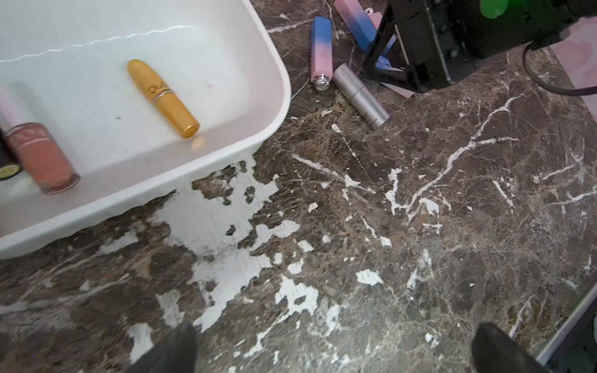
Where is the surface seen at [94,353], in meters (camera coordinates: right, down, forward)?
(-0.132, 0.103, 0.219)

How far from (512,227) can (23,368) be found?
45.0cm

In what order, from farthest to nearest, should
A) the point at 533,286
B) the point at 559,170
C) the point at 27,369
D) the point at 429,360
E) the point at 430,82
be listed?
1. the point at 559,170
2. the point at 533,286
3. the point at 429,360
4. the point at 27,369
5. the point at 430,82

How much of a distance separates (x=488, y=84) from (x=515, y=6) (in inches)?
11.61

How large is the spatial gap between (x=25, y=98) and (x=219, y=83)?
0.453 ft

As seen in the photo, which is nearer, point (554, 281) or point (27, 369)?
point (27, 369)

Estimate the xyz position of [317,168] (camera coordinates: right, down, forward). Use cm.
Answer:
(2.1, -1.8, 28.9)

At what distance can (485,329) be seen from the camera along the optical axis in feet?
0.301

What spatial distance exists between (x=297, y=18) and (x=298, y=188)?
7.54 inches

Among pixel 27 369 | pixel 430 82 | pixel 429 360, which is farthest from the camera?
pixel 429 360

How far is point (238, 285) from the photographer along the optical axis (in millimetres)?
247

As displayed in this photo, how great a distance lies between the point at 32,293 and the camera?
8.67 inches

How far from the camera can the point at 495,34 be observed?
0.513ft

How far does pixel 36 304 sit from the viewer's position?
0.219 m

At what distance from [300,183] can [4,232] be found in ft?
0.678

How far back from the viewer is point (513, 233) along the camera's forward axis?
12.81 inches

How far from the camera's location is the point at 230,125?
27.7 cm

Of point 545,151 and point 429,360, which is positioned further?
point 545,151

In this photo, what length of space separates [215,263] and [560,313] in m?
0.390

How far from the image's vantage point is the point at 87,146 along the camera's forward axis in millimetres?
246

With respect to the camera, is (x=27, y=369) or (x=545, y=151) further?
(x=545, y=151)

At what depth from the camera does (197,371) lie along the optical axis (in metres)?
0.227

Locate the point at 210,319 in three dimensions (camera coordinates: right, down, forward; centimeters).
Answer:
(-6.4, 9.4, 23.7)
